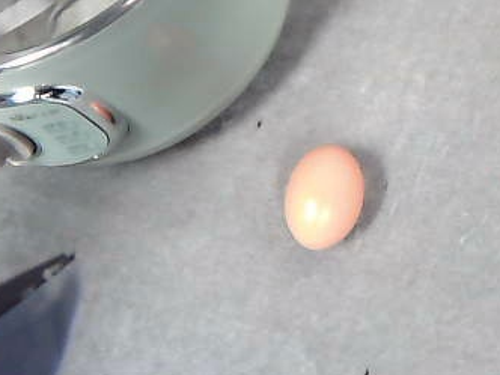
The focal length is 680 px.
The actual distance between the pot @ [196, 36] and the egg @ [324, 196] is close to 10.7 cm.
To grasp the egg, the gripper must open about 4.4 cm.
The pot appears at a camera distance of 35.4 cm.
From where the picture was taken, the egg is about 36.1 cm away.
